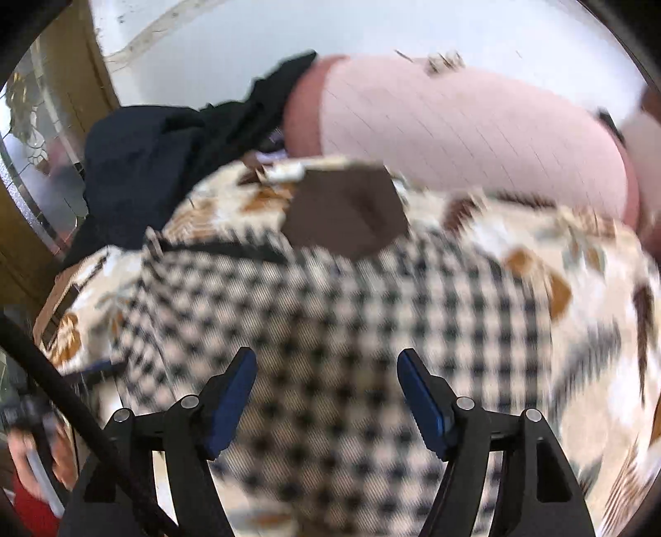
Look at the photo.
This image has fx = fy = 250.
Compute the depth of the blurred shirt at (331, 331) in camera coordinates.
223 mm from the camera.
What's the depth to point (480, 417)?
Looks like 65 mm.
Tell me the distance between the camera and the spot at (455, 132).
Approximately 320 mm.
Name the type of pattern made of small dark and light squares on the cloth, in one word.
Gingham
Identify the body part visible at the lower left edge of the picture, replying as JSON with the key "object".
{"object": "hand"}
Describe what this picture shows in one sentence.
A black two-fingered gripper is held over a checked black-and-cream garment lying on a leaf-patterned fabric, with dark cloth and a rounded pink cushion-like object behind it and part of a person's hand at the lower left.
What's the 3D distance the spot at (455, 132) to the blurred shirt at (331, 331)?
Somewhere around 366 mm.
